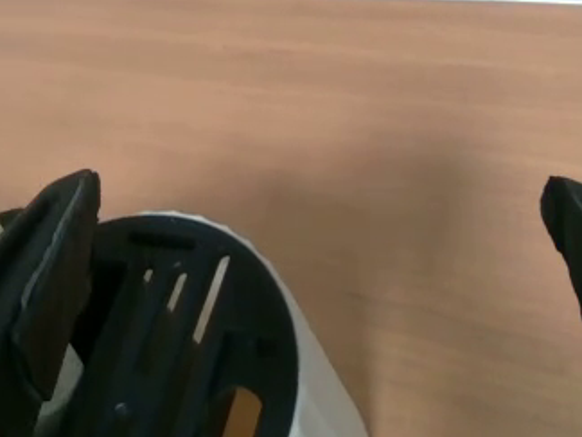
[INFO] range to the surface at <317, 108> (inches): 21.6
[INFO] estimated depth of the holder at <311, 412> (inches): 8.2
[INFO] distance camera to the surface at <417, 80> (inches): 21.3
